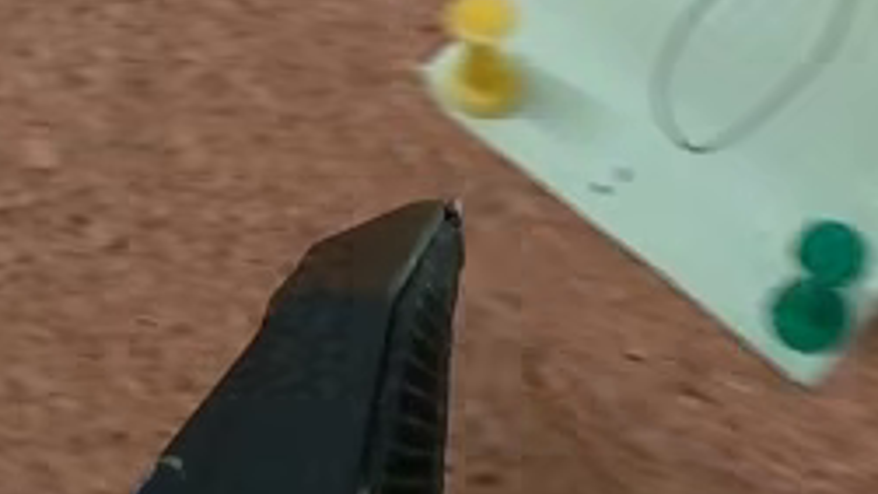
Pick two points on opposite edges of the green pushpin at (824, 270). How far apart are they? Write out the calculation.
True size ~ 1.2 cm
Endpoints: (798, 351), (840, 225)
Apparent size = sqrt((840 - 798)**2 + (351 - 225)**2) = 133 px
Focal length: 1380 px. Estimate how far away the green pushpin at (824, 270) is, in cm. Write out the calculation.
Depth = focal length * true size / apparent size = 1380 * 1.2 / 133 = 12.5 cm
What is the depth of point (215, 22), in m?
0.14
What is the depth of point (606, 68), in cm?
14.2
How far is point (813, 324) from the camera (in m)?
0.12
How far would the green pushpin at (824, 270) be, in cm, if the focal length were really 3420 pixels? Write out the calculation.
Depth = focal length * true size / apparent size = 3420 * 1.2 / 133 = 30.9 cm
